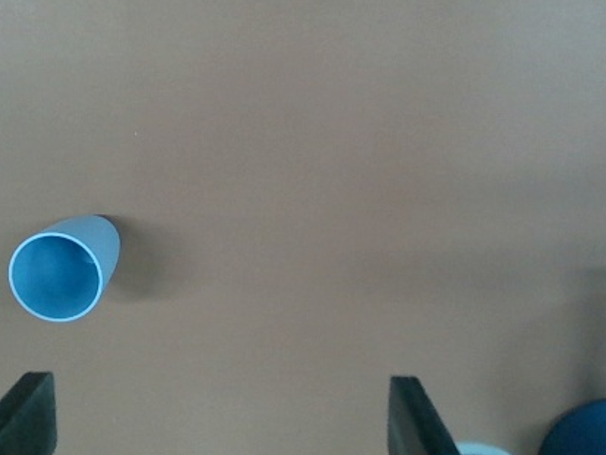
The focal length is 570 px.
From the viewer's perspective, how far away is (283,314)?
0.590 meters

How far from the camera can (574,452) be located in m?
0.592

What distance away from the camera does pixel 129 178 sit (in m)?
0.543

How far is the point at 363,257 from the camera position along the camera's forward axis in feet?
1.891

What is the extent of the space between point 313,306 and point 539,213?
241 millimetres

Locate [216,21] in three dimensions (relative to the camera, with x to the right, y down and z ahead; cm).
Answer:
(-8.0, -19.0, 50.6)

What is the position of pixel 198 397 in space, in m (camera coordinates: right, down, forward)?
(-0.111, 0.179, 0.612)

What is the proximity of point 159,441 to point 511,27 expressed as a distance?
0.552 meters

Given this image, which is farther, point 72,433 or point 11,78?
point 72,433

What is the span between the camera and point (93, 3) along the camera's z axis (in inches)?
19.51

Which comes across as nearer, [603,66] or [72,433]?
[603,66]

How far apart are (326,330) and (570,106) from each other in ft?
1.056

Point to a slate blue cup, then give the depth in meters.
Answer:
(59, 270), 0.519 meters

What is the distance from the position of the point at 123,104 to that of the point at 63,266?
0.163 m

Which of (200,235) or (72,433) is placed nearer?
(200,235)

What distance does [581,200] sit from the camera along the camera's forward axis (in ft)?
1.873

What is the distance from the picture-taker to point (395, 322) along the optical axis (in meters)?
0.597

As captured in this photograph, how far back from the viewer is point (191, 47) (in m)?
0.511
